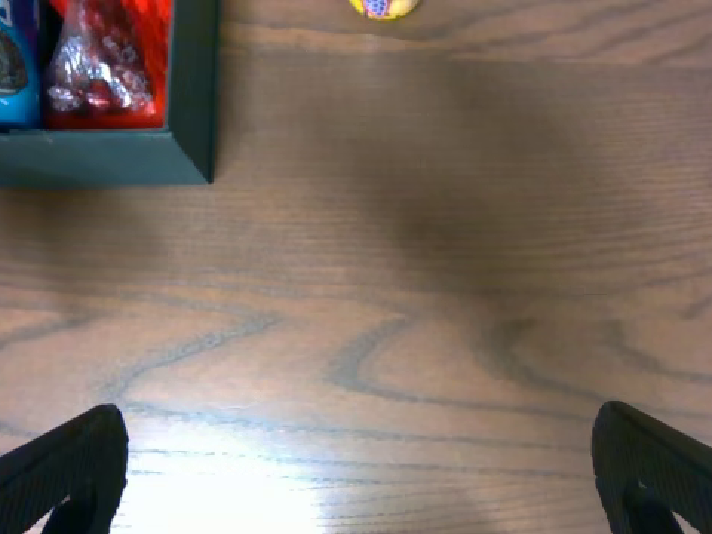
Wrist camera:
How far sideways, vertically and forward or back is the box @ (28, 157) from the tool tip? Head 17.5 centimeters left, 1.7 centimeters up and 18.4 centimeters forward.
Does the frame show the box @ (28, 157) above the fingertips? Yes.
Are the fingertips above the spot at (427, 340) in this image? No.
